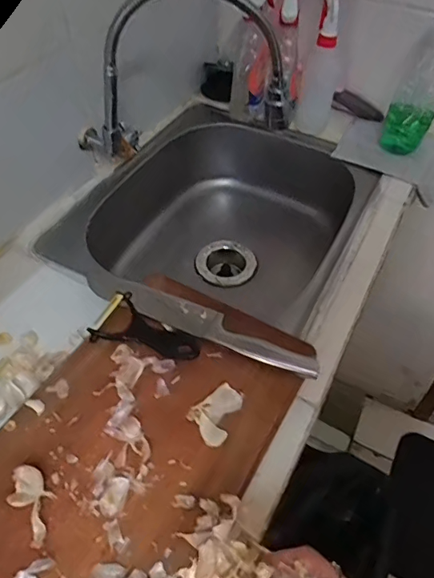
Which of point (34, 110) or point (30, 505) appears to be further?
point (34, 110)

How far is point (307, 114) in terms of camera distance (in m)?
0.880

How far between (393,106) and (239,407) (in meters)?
0.592

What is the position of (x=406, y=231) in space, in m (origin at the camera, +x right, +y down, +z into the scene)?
(0.422, -0.128, 1.051)

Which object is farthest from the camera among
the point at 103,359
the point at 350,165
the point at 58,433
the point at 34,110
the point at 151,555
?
the point at 350,165

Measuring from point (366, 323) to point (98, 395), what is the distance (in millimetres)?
1023

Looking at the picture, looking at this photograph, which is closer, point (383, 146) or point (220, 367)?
point (220, 367)

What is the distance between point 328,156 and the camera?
32.25 inches

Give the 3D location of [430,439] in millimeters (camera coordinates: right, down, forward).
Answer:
(644, 455, 1443)

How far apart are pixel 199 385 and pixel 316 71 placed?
617mm

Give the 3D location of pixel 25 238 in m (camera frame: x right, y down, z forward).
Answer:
(-0.264, -0.069, 0.661)

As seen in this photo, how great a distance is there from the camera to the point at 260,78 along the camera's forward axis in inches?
32.19

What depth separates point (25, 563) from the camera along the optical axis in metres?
0.388

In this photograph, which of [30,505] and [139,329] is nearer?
[30,505]

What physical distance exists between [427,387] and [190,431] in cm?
120.5

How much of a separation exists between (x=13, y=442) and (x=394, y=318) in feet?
3.576

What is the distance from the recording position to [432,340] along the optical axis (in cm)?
134.1

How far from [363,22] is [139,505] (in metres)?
0.834

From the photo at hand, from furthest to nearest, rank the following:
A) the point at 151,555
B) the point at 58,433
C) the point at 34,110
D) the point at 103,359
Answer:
the point at 34,110 > the point at 103,359 > the point at 58,433 > the point at 151,555

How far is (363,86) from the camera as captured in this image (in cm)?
92.8

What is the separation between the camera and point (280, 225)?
36.51 inches

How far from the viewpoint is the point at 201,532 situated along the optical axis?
40.2 cm

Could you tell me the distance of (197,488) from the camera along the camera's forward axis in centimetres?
42.9
